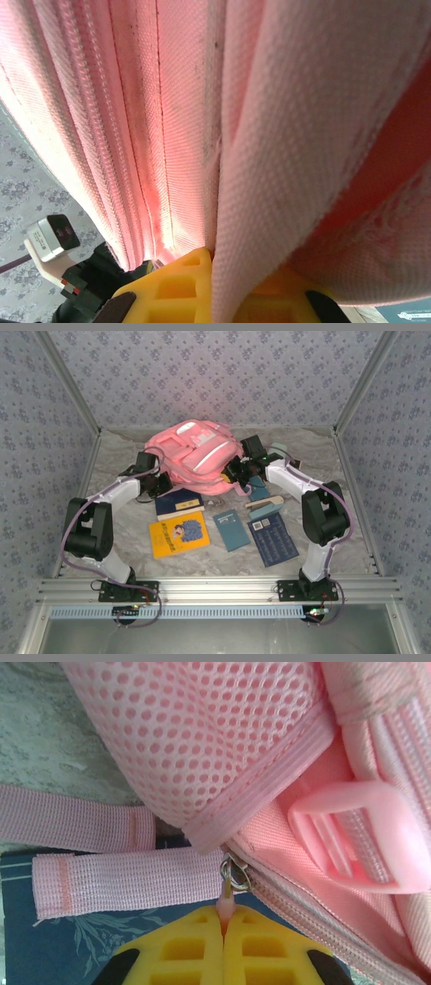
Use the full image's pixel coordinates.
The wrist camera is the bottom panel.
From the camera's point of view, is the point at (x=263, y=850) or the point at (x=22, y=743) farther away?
the point at (x=22, y=743)
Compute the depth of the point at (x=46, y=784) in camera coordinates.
approximately 12 cm
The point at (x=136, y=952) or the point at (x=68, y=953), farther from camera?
the point at (x=68, y=953)
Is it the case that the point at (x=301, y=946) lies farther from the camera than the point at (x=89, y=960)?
no
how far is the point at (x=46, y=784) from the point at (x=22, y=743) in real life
approximately 2 cm
